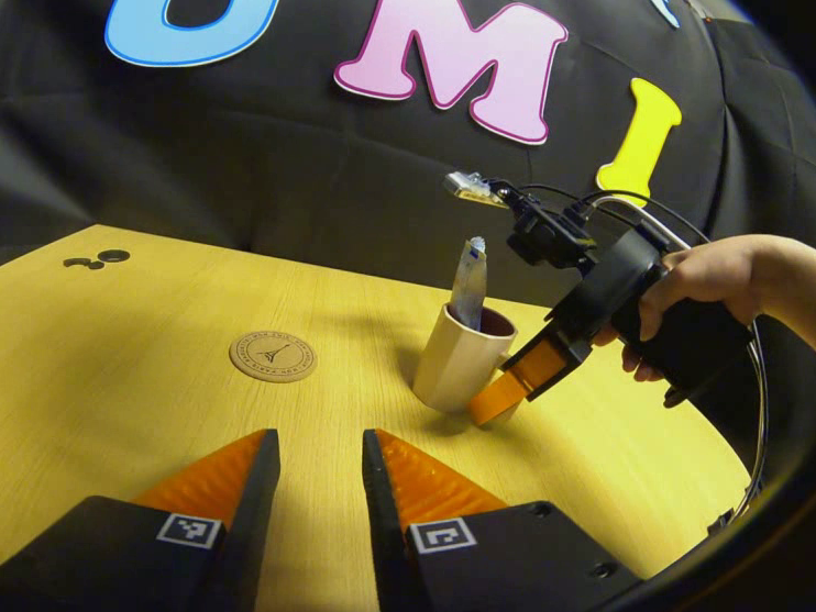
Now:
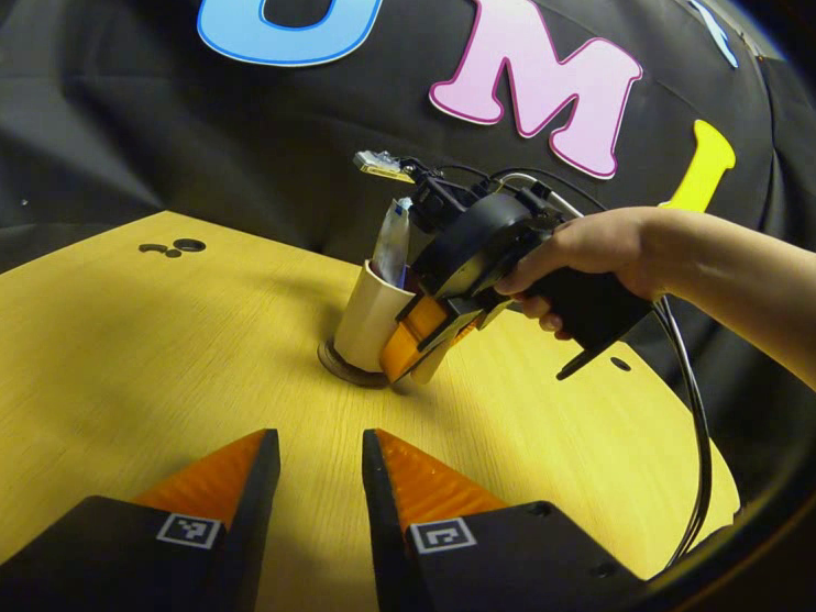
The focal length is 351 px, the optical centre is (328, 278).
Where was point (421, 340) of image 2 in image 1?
moved
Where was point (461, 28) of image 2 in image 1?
[365, 6]
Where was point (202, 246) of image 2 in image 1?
[126, 255]
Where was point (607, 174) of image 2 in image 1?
[538, 139]
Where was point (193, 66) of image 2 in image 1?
[105, 77]
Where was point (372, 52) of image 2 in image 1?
[273, 41]
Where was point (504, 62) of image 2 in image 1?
[412, 35]
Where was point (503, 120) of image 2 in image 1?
[415, 93]
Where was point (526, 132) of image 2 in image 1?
[442, 103]
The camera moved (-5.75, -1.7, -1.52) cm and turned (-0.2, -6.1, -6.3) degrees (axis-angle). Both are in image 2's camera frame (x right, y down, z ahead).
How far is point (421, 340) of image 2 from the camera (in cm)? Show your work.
In image 1: it moved, so can't triangulate
Depth ≈ 26.9 cm
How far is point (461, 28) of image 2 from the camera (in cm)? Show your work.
In image 1: (365, 6)
Lens distortion: too large to triangulate
Depth ≈ 36.7 cm
